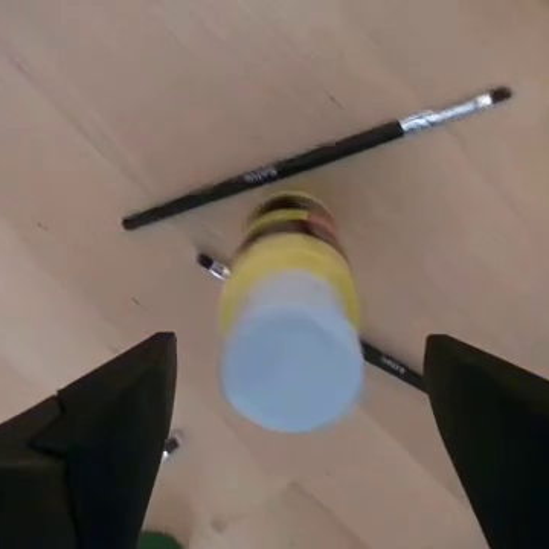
pre-approach fingertip alignment for the white cap: 0.5 centimeters left; 1.3 centimeters up
the paintbrush separation from fingertips: 8.5 centimeters
camera-to-white cap distance: 8.8 centimeters
